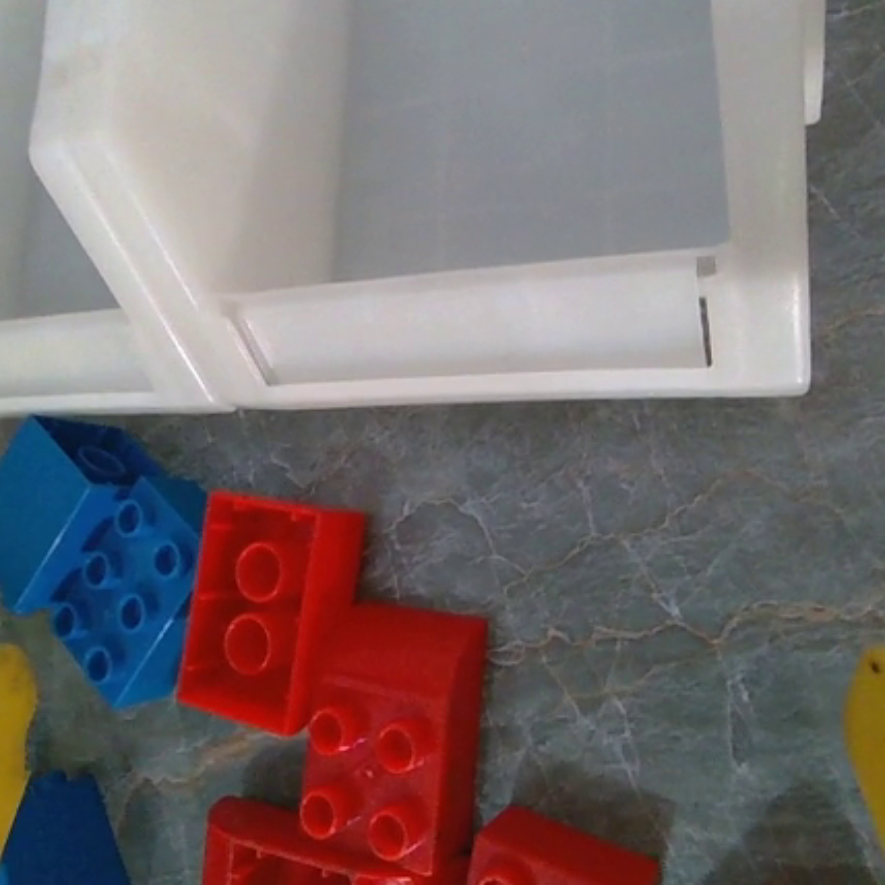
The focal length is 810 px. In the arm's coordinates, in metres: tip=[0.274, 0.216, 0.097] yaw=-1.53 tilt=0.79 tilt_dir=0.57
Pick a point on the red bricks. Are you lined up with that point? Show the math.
Red bricks: pixel (276, 606)
Where the gripper would land if lowered straight down: (624, 628)
Gap right in the picture ≈ -0.073 m
Gap up in the picture ≈ 0.004 m
Picture right, in the arm's axes = (cos(yaw), sin(yaw)) = (cos(-1.53), sin(-1.53)) = (0.041, -0.999)
Picture up, in the arm's axes = (-sin(yaw), cos(yaw)) = (0.999, 0.041)
Move = gap right × picture right + gap up × picture up = -0.073 × (0.041, -0.999) + 0.004 × (0.999, 0.041) = (0.001, 0.073) m
New position = tip + move = (0.274, 0.216) + (0.001, 0.073) = (0.275, 0.289) m
Distance to move = √(0.001² + 0.073²) = 0.073 m
Lined up (within 0.02 m)? 0.073 ≥ 0.02, so no
